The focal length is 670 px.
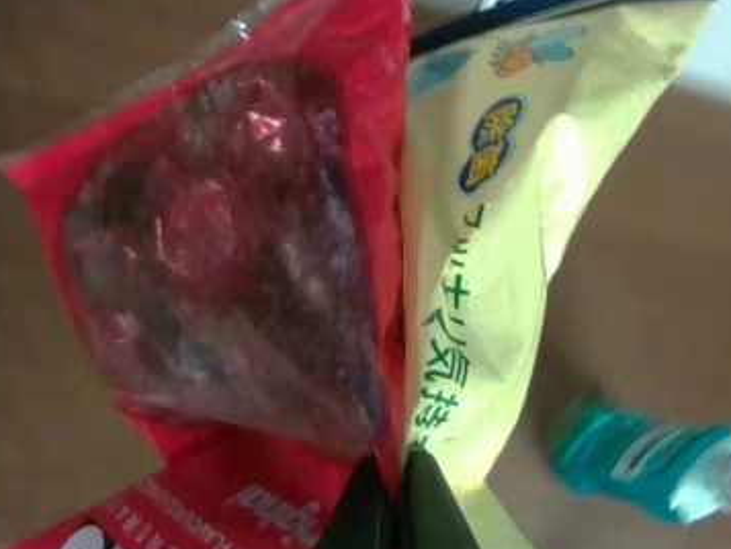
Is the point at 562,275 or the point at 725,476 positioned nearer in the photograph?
the point at 725,476

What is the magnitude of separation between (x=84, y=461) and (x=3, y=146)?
20.9cm

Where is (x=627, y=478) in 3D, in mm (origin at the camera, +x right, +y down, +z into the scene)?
(166, 128, 413)

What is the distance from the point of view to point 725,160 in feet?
1.905

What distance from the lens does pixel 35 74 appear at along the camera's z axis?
1.474 ft

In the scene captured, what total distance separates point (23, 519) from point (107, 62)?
0.298 m

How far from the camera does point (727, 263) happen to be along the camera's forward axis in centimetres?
56.5

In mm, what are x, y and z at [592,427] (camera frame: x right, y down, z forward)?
(168, 112, 485)

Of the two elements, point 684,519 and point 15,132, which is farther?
point 15,132

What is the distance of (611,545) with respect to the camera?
0.502m

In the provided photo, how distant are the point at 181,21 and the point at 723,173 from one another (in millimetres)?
475

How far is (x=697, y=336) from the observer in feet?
1.793

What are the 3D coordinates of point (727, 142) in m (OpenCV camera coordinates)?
(0.332, -0.121, 0.584)

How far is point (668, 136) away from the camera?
569 millimetres

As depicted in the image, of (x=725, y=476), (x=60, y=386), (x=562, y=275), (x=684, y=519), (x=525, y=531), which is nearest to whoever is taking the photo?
(x=725, y=476)

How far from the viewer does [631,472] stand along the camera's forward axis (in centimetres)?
41.4

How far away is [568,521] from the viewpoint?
49.6cm

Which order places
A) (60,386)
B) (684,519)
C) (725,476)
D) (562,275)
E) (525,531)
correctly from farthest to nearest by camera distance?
(562,275) > (525,531) > (60,386) > (684,519) > (725,476)

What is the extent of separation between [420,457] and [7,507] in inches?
16.08

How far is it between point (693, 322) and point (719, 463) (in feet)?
0.692

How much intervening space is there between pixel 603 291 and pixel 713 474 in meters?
0.193

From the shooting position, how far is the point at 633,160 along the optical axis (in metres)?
0.557
